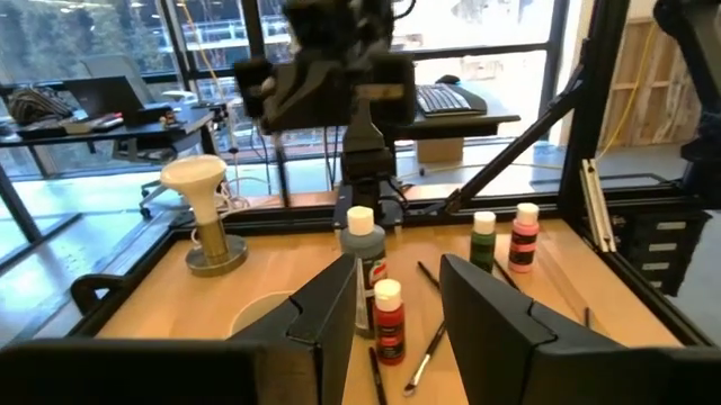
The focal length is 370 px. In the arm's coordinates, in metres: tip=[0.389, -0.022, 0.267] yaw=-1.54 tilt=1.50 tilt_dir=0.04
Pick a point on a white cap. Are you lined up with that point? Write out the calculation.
White cap: pixel (386, 288)
Going straight down, the gripper lands: below the image
Offset right in the image ≈ 0.002 m
Offset up in the image ≈ 0.211 m
Image right, in the arm's axes = (cos(yaw), sin(yaw)) = (cos(-1.54), sin(-1.54)) = (0.031, -1.000)
Image up, in the arm's axes = (-sin(yaw), cos(yaw)) = (1.000, 0.031)
Move = offset right * image right + offset up * image up = 0.002 * (0.031, -1.000) + 0.211 * (1.000, 0.031) = (0.211, 0.005) m
New position = tip + move = (0.389, -0.022) + (0.211, 0.005) = (0.600, -0.017) m
Distance to move = sqrt(0.211^2 + 0.005^2) = 0.211 m
Lined up (within 0.02 m)? 0.211 >= 0.02, so no
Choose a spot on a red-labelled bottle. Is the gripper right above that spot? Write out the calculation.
Red-labelled bottle: pixel (389, 314)
Going straight down, the gripper lands: below the image
Offset right in the image ≈ 0.004 m
Offset up in the image ≈ 0.201 m
Image right, in the arm's axes = (cos(yaw), sin(yaw)) = (cos(-1.54), sin(-1.54)) = (0.031, -1.000)
Image up, in the arm's axes = (-sin(yaw), cos(yaw)) = (1.000, 0.031)
Move = offset right * image right + offset up * image up = 0.004 * (0.031, -1.000) + 0.201 * (1.000, 0.031) = (0.201, 0.002) m
New position = tip + move = (0.389, -0.022) + (0.201, 0.002) = (0.590, -0.020) m
Distance to move = sqrt(0.201^2 + 0.002^2) = 0.201 m
Lined up (within 0.02 m)? 0.201 >= 0.02, so no
